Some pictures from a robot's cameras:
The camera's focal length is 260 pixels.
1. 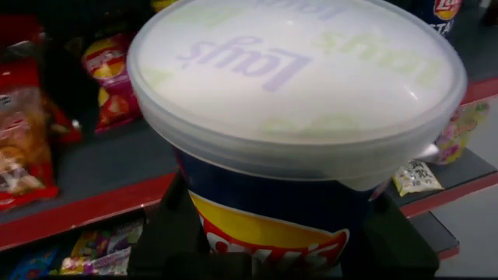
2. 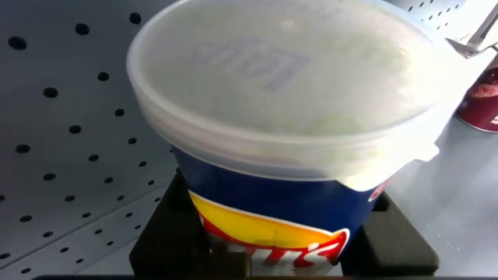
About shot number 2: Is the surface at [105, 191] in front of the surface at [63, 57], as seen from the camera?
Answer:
no
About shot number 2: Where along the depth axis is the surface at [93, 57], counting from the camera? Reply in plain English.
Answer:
Around 15.0 centimeters.
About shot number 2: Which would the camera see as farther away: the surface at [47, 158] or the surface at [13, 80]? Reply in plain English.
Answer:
the surface at [47, 158]
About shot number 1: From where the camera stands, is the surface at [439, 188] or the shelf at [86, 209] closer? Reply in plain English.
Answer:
The shelf at [86, 209] is nearer.
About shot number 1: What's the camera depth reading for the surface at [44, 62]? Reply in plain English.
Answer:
It's 50.0 centimeters away.
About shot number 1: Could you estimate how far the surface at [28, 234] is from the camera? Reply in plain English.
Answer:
Around 38.4 centimeters.
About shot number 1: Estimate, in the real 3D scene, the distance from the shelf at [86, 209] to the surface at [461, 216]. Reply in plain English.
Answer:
Roughly 154.7 centimeters.
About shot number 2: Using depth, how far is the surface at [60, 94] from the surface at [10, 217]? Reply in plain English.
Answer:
roughly 9.1 centimeters
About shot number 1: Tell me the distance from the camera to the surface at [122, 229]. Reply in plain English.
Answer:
Maybe 80.0 centimeters.
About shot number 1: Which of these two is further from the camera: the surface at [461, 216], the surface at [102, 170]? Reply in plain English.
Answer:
The farther one is the surface at [461, 216].
